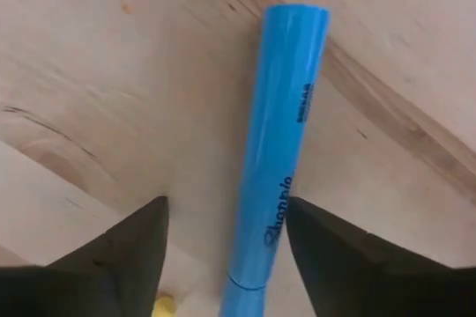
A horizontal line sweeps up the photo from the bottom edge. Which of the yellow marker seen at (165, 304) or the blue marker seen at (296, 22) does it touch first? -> the yellow marker
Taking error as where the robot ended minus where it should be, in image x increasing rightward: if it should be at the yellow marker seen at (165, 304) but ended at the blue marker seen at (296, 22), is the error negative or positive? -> positive
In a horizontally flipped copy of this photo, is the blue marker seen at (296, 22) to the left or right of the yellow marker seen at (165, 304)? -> left
